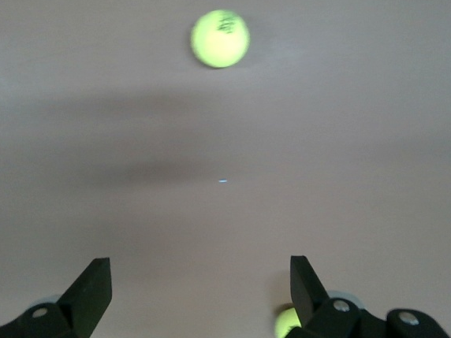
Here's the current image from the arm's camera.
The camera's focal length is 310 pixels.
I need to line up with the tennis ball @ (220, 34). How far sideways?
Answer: 0.012 m right
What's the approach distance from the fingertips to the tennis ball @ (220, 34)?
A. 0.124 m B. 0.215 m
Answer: B. 0.215 m
